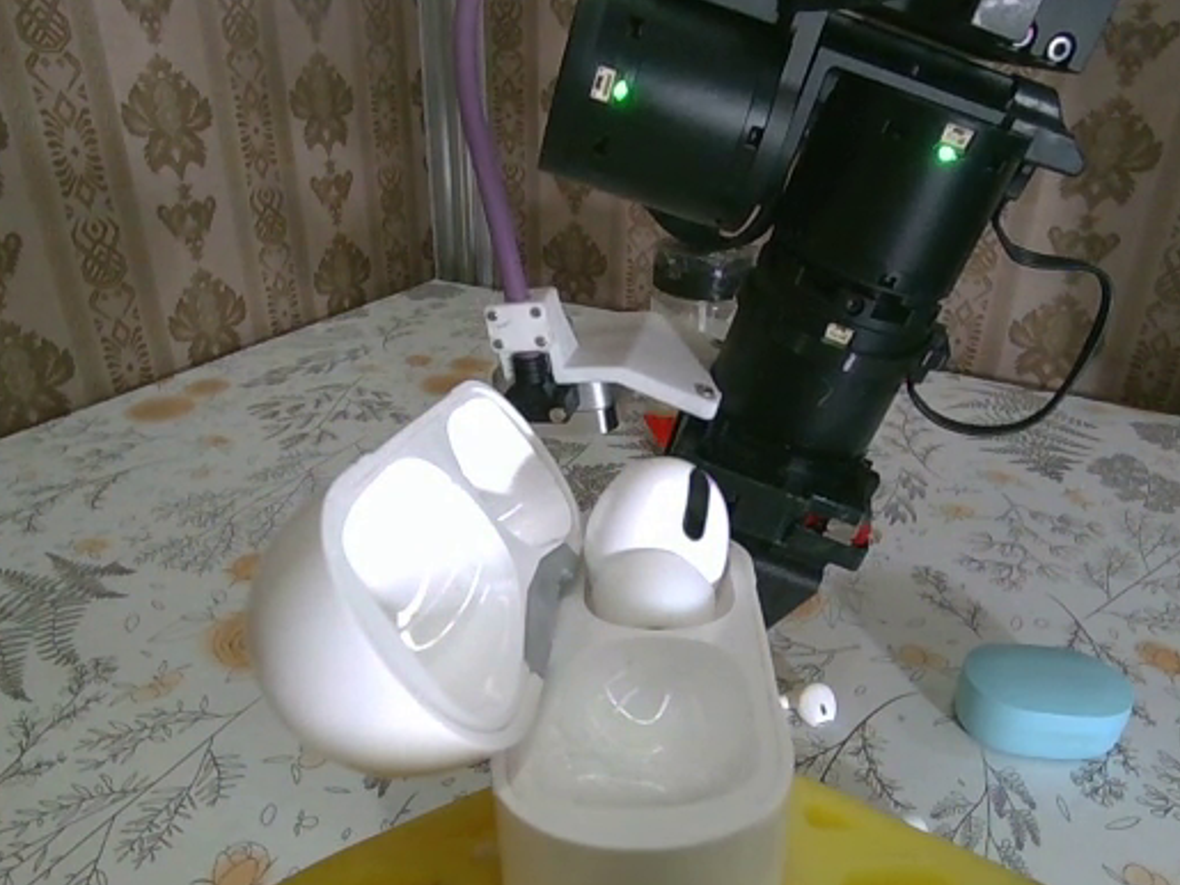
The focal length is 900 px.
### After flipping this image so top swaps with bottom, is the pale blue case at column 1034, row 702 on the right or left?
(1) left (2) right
(2) right

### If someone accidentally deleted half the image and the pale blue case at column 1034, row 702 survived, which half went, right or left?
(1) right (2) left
(2) left

